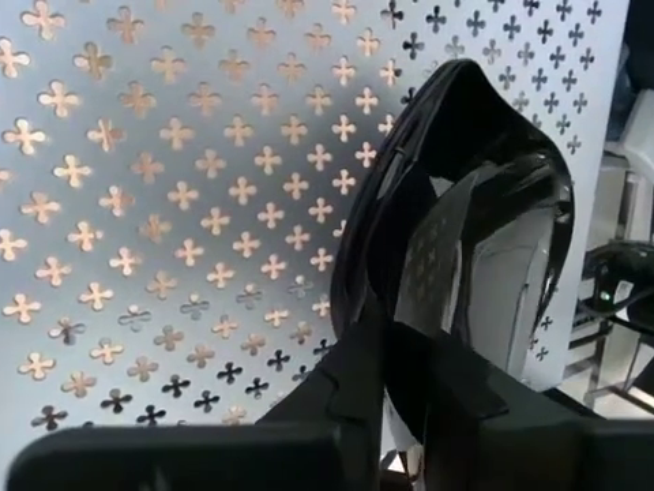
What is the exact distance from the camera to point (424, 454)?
84 millimetres

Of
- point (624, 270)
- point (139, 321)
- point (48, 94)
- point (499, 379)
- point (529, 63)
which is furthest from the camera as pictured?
point (624, 270)

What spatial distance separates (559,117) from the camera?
0.171 meters

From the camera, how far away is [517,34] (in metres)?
0.150

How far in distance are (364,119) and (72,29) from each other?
0.252ft

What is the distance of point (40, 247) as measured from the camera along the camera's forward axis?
0.355 feet

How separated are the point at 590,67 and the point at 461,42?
0.225 feet

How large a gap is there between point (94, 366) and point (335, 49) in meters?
0.110

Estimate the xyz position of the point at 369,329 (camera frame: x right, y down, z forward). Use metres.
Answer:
(0.009, 0.018, 0.093)

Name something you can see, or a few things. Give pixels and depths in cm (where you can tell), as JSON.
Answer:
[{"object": "black plate", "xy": [453, 246]}, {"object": "perforated tray", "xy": [151, 205], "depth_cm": 11.6}]

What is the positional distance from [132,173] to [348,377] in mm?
77

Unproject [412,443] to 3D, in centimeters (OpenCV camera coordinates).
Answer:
(1.8, 4.1, 9.0)

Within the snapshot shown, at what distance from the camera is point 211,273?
128 mm

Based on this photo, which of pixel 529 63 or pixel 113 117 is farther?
pixel 529 63

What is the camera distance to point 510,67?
0.501 feet

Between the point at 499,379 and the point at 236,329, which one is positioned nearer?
the point at 499,379

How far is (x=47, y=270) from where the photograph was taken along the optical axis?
0.110 metres

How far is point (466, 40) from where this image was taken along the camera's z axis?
0.142 metres
